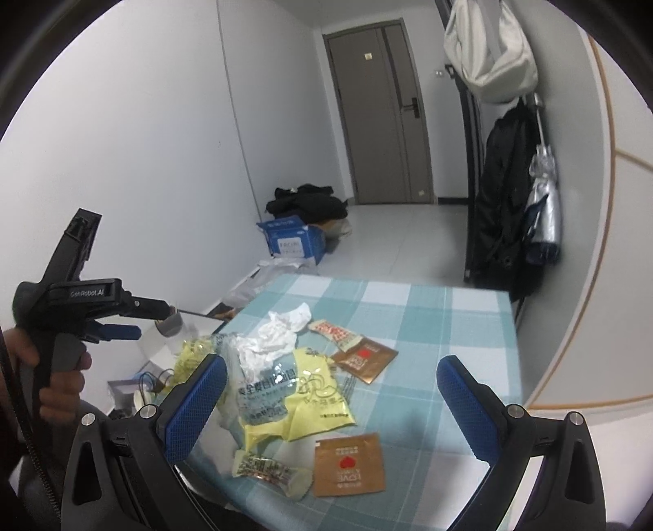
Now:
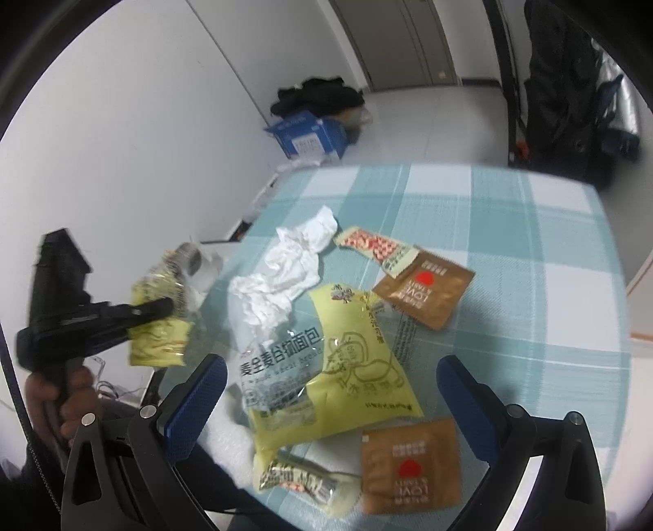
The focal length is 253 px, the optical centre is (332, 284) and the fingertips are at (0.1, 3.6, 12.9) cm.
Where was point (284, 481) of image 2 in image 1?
[256, 471]
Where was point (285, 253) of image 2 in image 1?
[274, 328]
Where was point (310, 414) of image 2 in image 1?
[282, 420]
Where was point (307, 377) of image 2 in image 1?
[284, 396]
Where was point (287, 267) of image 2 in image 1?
[275, 337]
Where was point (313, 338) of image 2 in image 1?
[291, 375]
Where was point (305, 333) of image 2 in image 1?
[285, 372]
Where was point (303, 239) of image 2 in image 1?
[288, 321]
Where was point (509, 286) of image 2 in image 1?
[421, 360]
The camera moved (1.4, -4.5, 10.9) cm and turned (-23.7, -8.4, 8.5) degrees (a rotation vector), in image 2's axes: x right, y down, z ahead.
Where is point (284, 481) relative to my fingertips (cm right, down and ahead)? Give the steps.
Same point in image 1: (256, 471)
Lens distortion: significant, but it mostly cancels in the depth
Corrected for the turn = (256, 471) rotated by (23.7, 8.4, -8.5) degrees = (321, 344)
Shift in y = 344 - 481 = -137 px
Pixels from centre = 344 - 284 = 60 px
Depth = (focal length * move down - pixels from centre * move ahead) / shift = (253 * (-4.5) - 60 * 10.9) / (-137) = (-1138.5 - 654) / (-137) = -1792.5 / (-137) = 13.1 cm
Right of the camera ≈ -3.3 cm
Down from the camera ≈ 13.5 cm
Offset = (right, down, depth) - fingertips = (-3.3, 13.5, 13.1) - (0.1, 3.6, 12.9) = (-3.4, 9.9, 0.2) cm
If I closed now, would that point be between the fingertips? no
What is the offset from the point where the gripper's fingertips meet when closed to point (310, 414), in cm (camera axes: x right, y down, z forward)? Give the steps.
Same point in image 1: (282, 420)
Lens distortion: too large to triangulate
Estimated depth ≈ 13.5 cm
Right of the camera ≈ -1.3 cm
Down from the camera ≈ 7.7 cm
Offset = (right, down, depth) - fingertips = (-1.3, 7.7, 13.5) - (0.1, 3.6, 12.9) = (-1.4, 4.1, 0.6) cm
If I closed now, would that point be between the fingertips? no
